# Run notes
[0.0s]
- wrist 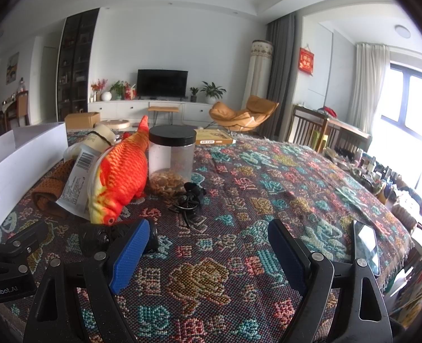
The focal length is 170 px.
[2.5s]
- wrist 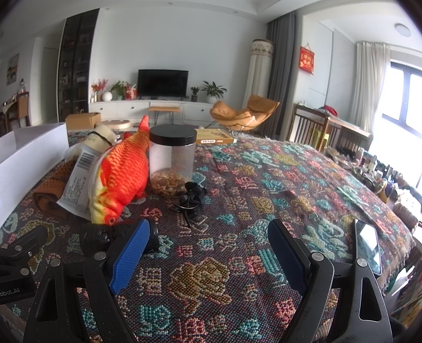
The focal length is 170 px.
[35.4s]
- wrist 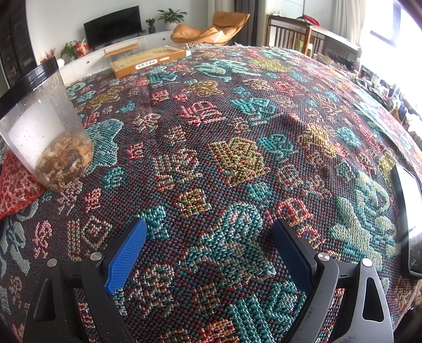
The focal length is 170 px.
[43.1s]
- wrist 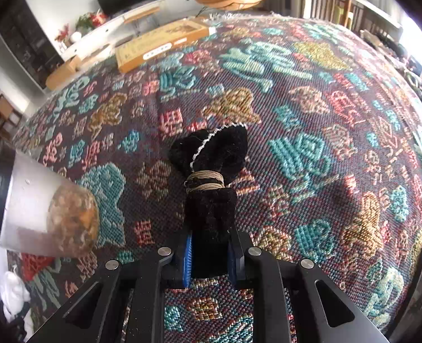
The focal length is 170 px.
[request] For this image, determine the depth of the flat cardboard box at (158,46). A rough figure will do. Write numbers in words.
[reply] nine inches
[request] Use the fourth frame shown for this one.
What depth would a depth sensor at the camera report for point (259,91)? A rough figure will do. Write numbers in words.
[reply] seven inches
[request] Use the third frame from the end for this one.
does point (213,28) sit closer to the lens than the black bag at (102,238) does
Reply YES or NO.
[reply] NO
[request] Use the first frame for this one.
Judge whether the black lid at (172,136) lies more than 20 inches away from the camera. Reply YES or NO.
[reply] NO
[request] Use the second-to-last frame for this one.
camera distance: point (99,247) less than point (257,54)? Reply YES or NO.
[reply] YES
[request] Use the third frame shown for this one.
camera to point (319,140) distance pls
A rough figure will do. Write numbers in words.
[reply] six inches
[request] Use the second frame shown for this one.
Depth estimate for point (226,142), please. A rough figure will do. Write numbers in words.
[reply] twenty-five inches
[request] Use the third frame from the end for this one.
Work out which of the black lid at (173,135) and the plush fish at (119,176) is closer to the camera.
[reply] the plush fish
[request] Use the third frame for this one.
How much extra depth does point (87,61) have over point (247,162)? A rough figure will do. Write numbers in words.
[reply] sixty inches
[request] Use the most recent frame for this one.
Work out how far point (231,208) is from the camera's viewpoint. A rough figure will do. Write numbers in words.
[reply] four inches
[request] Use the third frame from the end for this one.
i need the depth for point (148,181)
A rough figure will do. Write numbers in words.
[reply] thirteen inches
